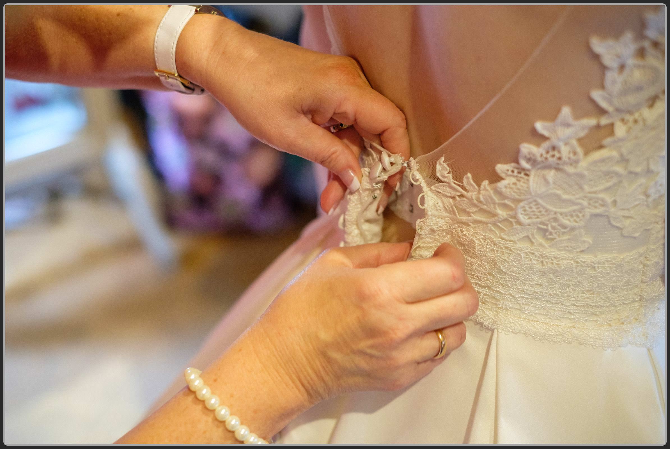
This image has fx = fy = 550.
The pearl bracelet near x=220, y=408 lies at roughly 31.6 cm from the camera.
